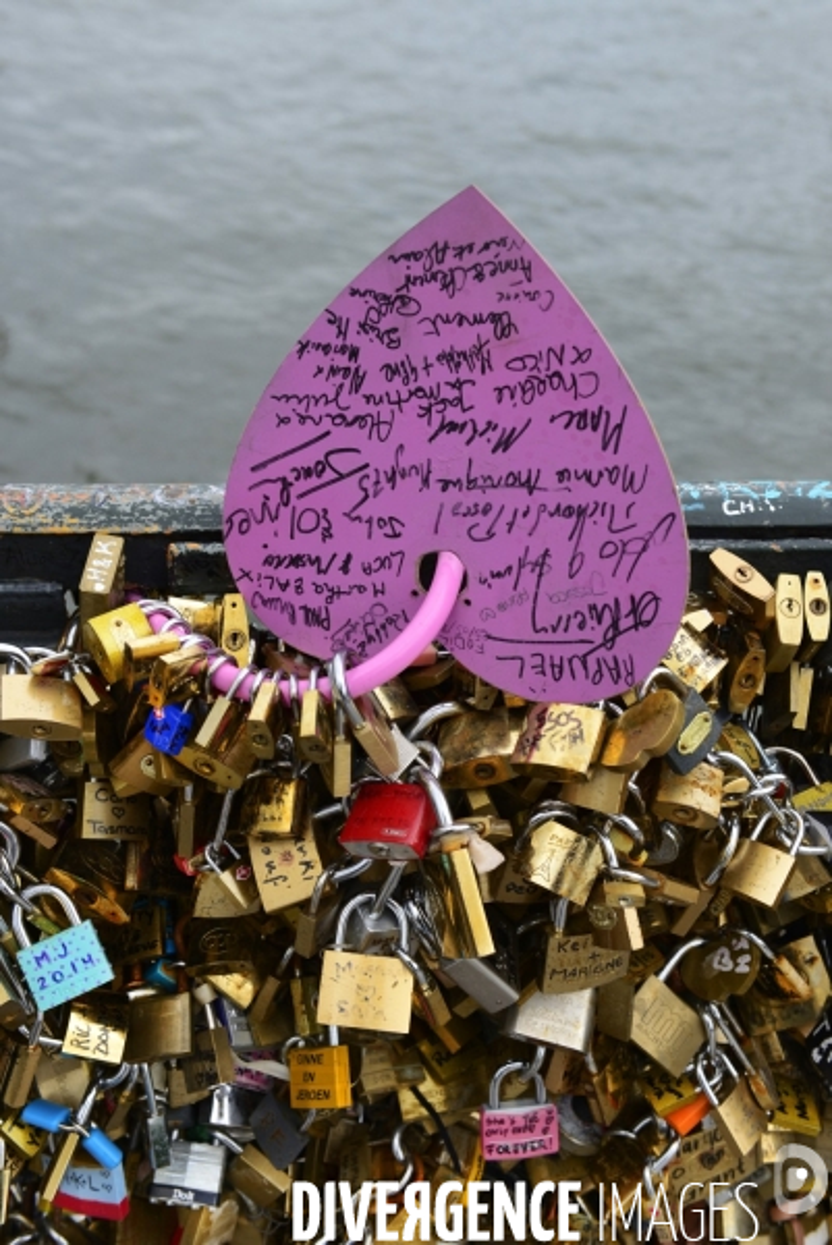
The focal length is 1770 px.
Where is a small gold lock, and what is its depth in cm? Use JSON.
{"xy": [102, 577], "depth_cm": 91.6}
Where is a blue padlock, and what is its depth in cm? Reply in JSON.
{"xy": [61, 955], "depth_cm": 93.4}
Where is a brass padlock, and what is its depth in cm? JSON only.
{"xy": [667, 1019], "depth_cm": 102.6}
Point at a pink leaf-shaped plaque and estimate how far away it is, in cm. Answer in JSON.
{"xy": [463, 474], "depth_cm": 83.4}
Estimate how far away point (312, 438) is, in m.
0.848
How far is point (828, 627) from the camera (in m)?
0.973
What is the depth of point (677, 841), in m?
0.962
